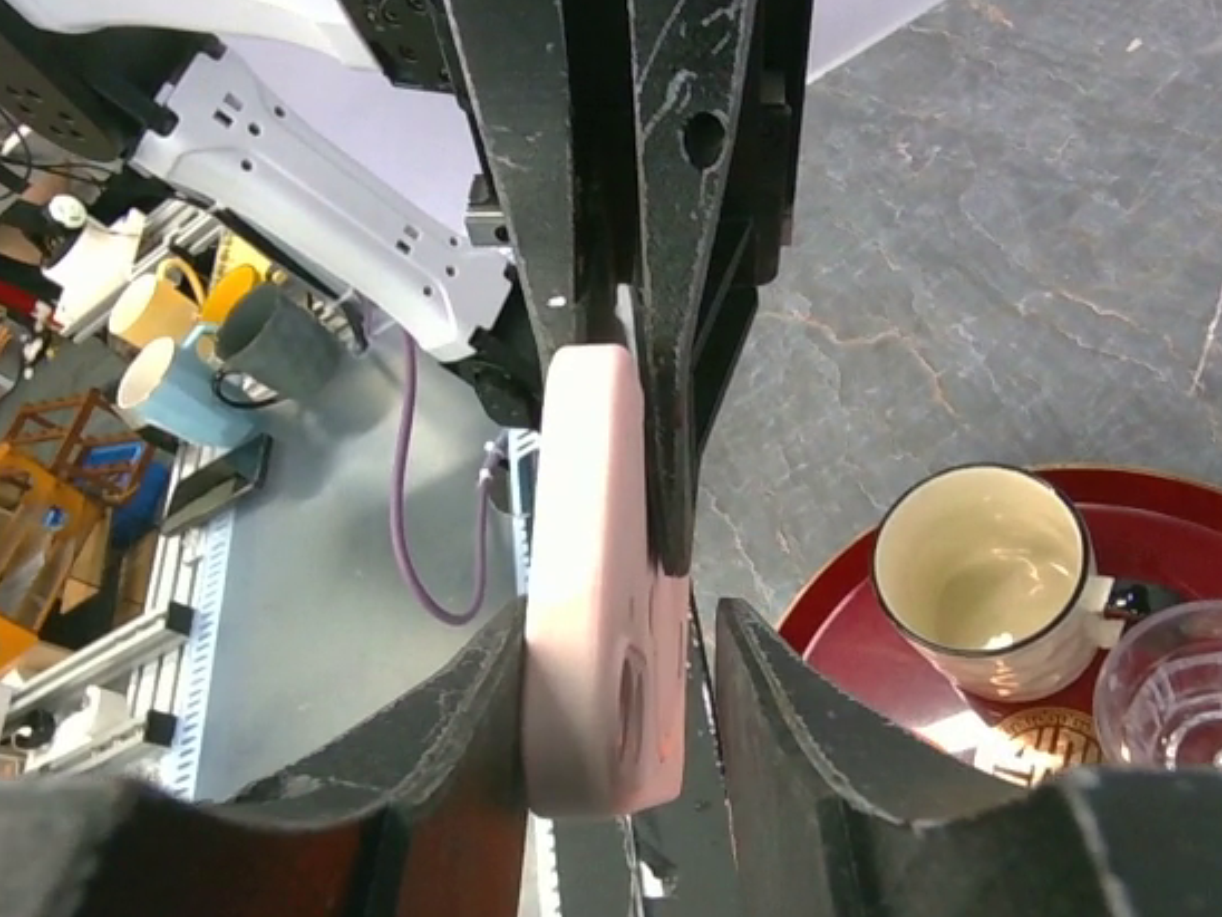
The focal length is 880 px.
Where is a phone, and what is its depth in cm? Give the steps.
Location: (589, 563)
Opposite edges: (601, 814), (612, 344)
Apparent size = sqrt((612 - 601)**2 + (814 - 344)**2) = 470 px
Real size ~ 7.4 cm
Distance = focal length * real size / apparent size = 880 * 7.4 / 470 = 13.9 cm
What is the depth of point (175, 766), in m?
0.738
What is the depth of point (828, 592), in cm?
47.2
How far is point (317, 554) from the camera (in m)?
0.764
